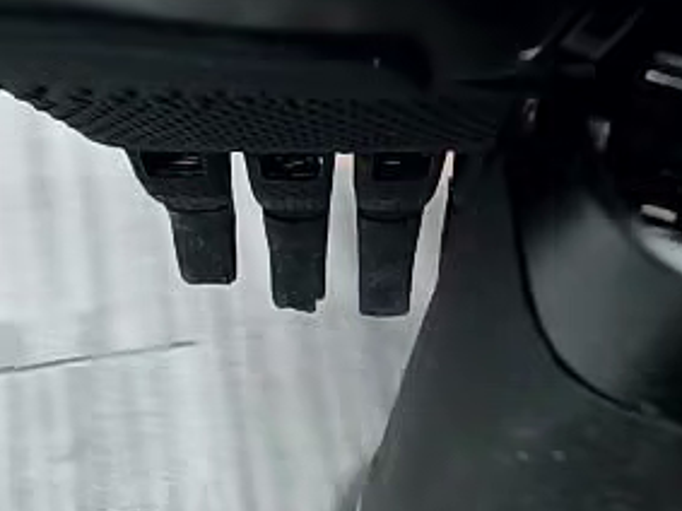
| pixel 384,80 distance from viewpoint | 7 cm |
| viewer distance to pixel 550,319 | 6 cm |
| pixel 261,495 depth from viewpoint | 57 cm |
